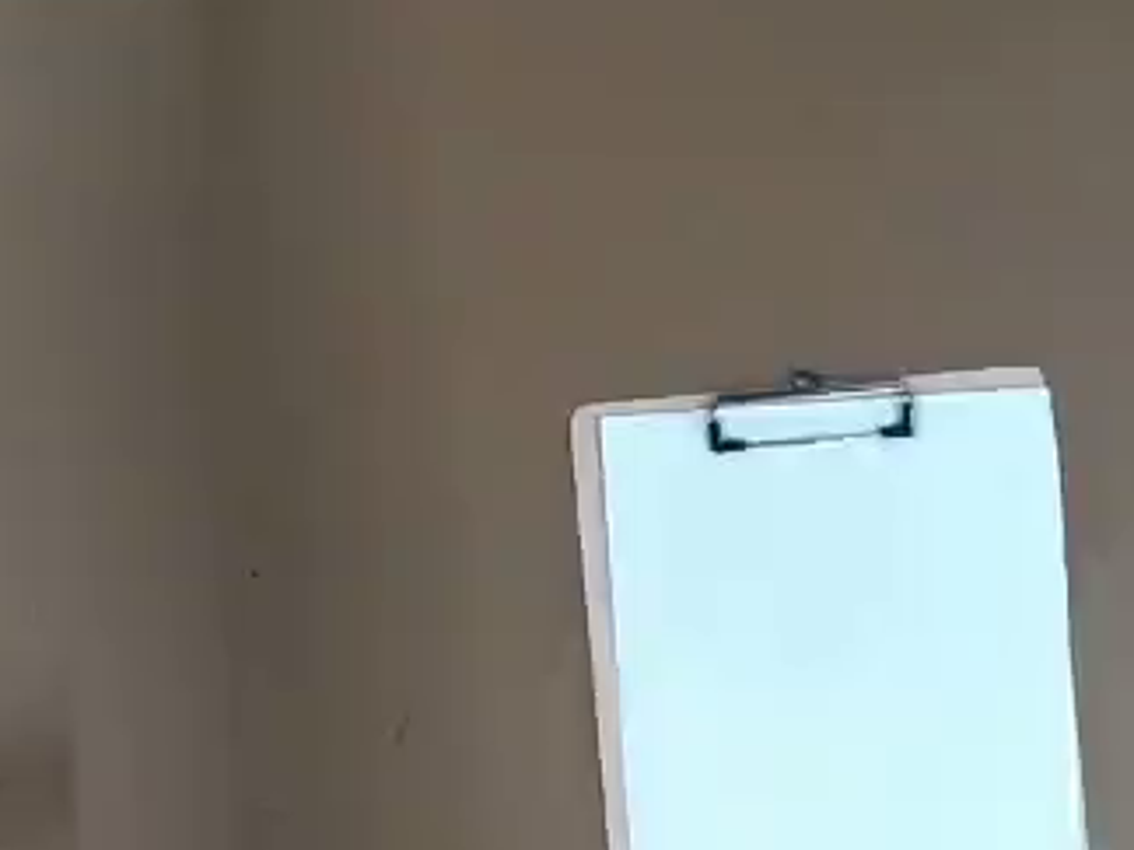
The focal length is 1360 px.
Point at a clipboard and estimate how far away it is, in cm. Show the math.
Pixel: (824, 568)
Endpoints: (598, 728), (1073, 690)
Size in pixels = sqrt((1073 - 598)**2 + (728 - 690)**2) = 477 px
Real size ~ 22.2 cm
Depth = focal length * real size / size in pixels = 1360 * 22.2 / 477 = 63.3 cm
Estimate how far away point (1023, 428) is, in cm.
63.3
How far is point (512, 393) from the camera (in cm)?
63.8
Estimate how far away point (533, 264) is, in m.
0.639
